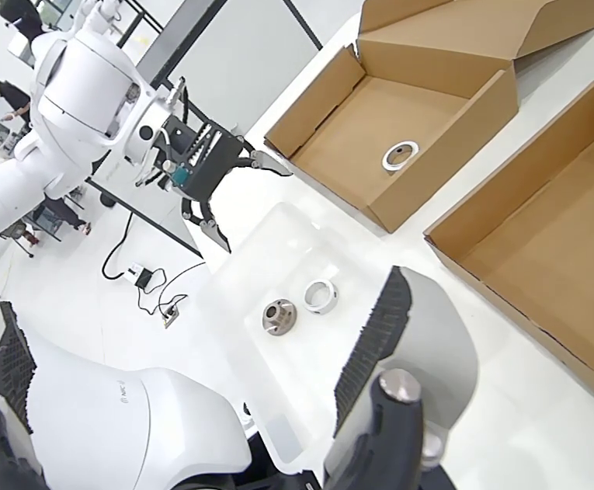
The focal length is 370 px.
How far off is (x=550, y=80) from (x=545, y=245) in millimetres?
231

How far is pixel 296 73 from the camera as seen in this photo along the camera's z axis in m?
1.129

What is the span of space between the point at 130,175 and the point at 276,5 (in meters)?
0.594

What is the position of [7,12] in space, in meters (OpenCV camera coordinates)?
(-1.346, -1.122, 1.562)

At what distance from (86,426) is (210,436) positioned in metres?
0.176

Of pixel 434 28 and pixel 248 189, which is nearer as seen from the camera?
pixel 434 28

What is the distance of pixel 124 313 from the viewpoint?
245.2 cm

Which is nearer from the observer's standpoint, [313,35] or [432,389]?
[432,389]

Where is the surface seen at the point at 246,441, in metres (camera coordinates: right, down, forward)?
(-0.081, 0.315, 0.566)

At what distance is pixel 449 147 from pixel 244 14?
742 millimetres

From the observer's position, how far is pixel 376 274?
20.10 inches

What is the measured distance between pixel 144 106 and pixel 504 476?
484mm

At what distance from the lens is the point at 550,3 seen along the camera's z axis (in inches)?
19.50

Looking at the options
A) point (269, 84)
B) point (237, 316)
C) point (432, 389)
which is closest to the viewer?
point (432, 389)

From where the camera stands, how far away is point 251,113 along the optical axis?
1087mm

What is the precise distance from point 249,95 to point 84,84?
2.472ft

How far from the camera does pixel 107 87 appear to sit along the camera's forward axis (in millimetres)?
372

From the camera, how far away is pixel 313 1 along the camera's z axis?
279.6 cm

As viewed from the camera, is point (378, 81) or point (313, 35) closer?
point (378, 81)

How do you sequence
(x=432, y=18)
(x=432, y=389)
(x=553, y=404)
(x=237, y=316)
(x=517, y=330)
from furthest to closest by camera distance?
(x=432, y=18) → (x=237, y=316) → (x=517, y=330) → (x=553, y=404) → (x=432, y=389)

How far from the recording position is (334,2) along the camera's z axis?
2.604 m

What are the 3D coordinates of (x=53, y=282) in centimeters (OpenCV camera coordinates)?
(-256.3, 37.6, 346.9)

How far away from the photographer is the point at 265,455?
57.7 centimetres
